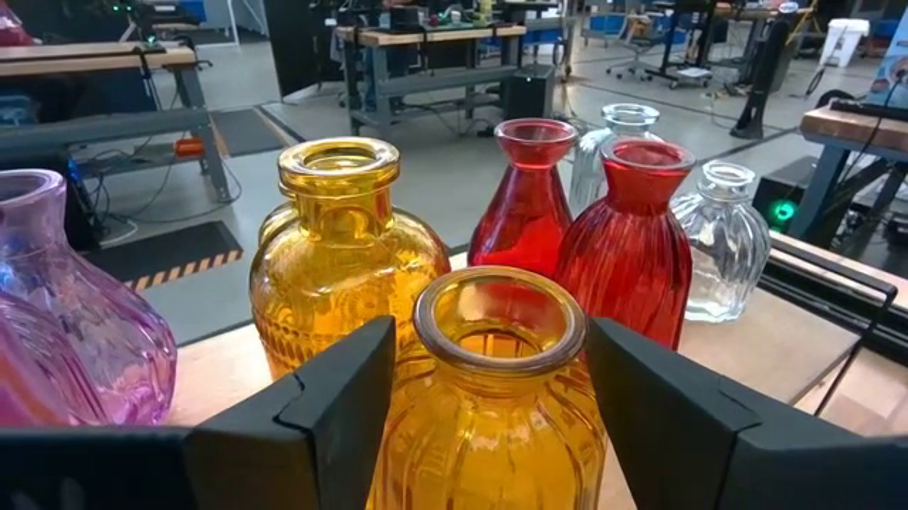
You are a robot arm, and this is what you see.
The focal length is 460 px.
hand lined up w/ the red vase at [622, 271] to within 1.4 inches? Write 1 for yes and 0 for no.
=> 0
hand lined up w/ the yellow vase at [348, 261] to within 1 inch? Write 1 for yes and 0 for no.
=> 0
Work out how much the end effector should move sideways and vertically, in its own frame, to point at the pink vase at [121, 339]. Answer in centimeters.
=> 13.8 centimeters to the left and 3.3 centimeters down
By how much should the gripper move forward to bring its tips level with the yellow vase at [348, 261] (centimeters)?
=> 2.7 centimeters
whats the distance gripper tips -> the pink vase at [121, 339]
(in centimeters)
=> 15.3 centimeters
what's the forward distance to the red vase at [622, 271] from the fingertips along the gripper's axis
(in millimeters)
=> 79 millimeters
